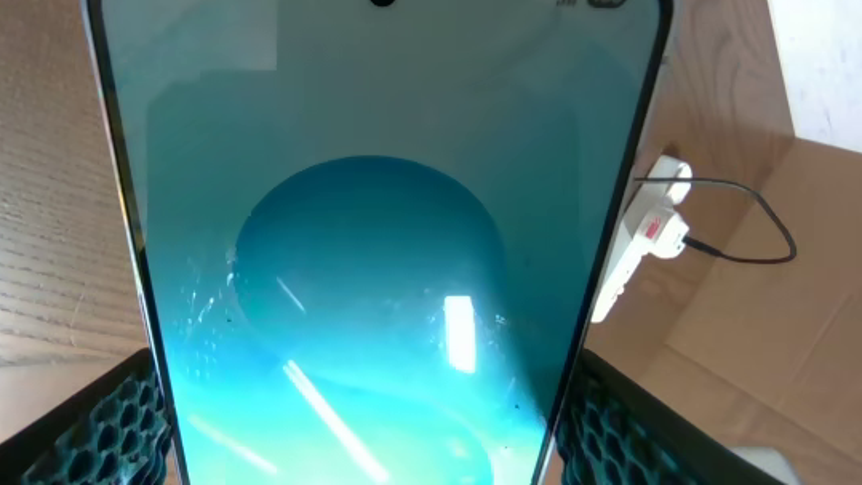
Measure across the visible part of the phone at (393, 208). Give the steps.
True size ≈ 7.2 cm
Opposite edges: (123, 208), (619, 208)
Size in the image = 619 - 123 = 496 px
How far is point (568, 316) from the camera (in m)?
0.082
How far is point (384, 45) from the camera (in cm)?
6.6
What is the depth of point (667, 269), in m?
0.771
